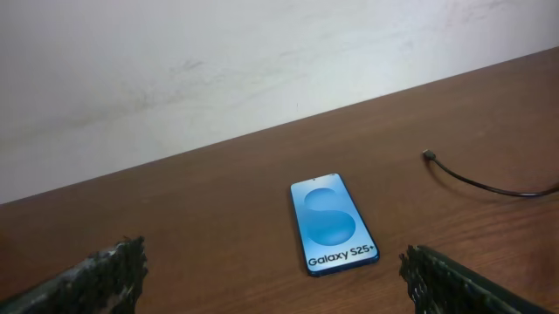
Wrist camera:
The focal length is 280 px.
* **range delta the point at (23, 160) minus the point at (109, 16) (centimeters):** 8.6
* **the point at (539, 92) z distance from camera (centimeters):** 50.3
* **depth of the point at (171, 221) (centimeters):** 42.1
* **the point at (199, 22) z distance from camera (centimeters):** 52.6
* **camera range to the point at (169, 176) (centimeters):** 54.8
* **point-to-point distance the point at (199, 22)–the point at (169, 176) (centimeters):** 29.7
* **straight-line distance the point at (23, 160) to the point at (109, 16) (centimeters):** 35.7
